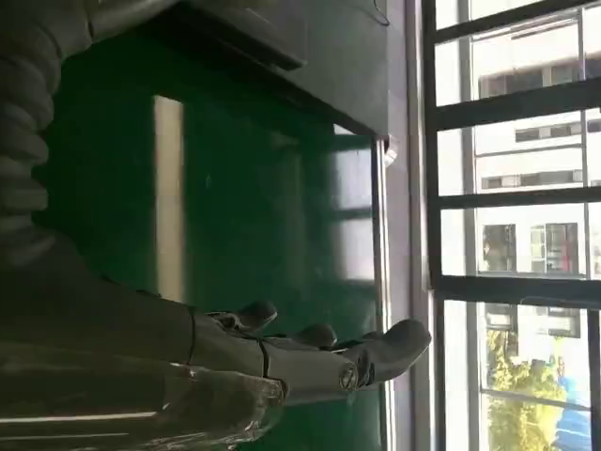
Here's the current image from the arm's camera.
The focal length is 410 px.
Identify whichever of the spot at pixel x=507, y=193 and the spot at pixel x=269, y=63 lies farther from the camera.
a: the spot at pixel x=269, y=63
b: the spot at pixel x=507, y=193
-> b
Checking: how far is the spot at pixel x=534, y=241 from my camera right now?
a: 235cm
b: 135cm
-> a
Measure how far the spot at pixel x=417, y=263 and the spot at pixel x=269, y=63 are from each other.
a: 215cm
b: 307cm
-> a
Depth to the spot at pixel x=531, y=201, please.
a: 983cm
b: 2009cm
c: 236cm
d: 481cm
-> c
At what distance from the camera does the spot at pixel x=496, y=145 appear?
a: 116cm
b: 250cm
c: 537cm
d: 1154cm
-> b
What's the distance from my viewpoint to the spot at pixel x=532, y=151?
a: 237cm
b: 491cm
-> a
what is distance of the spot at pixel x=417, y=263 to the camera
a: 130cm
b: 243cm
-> b
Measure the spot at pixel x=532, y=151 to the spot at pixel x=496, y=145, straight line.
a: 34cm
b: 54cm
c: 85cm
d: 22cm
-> d
